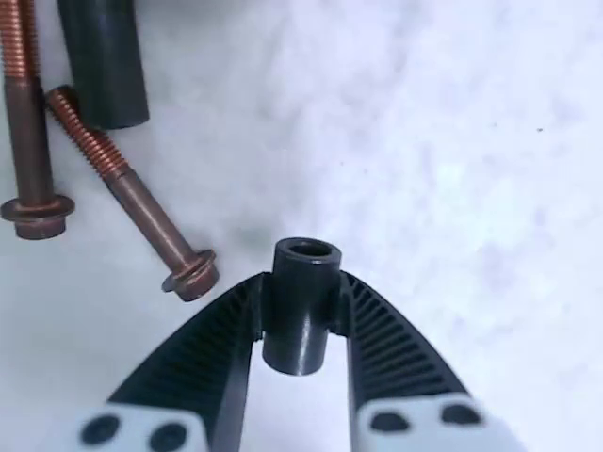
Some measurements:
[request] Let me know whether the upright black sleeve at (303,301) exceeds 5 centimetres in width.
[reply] no
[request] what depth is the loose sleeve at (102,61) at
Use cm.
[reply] approximately 10 centimetres
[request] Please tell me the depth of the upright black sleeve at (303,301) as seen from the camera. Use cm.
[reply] approximately 12 centimetres
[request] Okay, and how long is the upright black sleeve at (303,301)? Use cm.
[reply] approximately 4 centimetres
